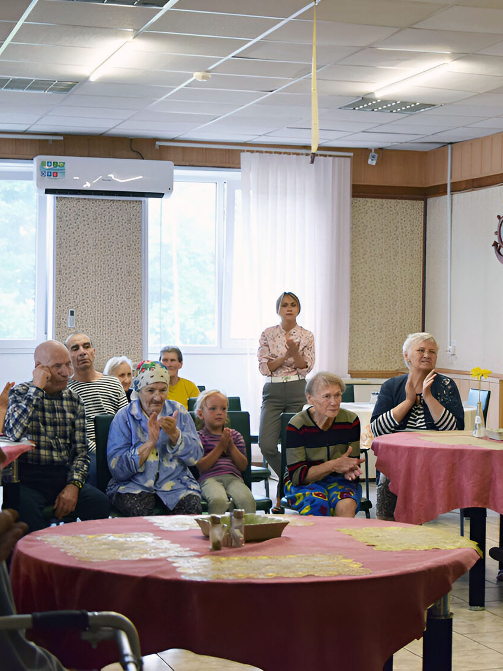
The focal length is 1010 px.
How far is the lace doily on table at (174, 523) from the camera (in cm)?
335.4
